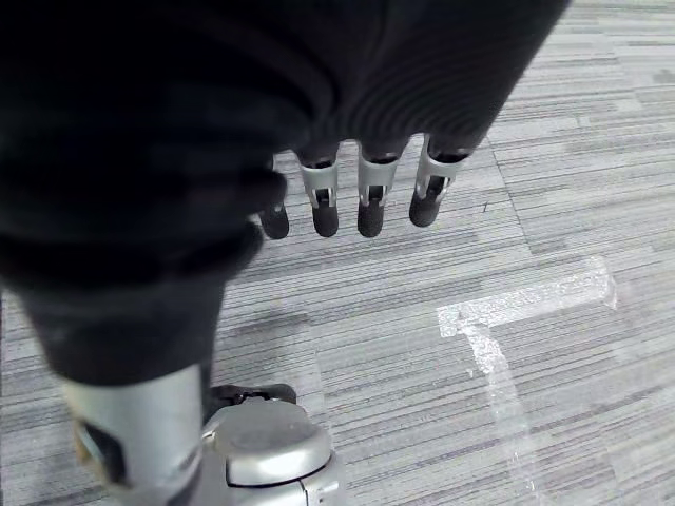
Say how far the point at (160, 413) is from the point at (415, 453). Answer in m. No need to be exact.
Somewhere around 0.55 metres.
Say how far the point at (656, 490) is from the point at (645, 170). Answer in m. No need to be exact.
Somewhere around 0.65 metres.
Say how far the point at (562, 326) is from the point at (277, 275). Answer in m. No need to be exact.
Somewhere around 0.52 metres.
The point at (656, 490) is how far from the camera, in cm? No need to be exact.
Depth: 54 centimetres.
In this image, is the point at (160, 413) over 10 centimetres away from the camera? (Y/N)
N
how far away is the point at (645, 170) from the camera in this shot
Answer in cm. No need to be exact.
Estimated at 74 centimetres.
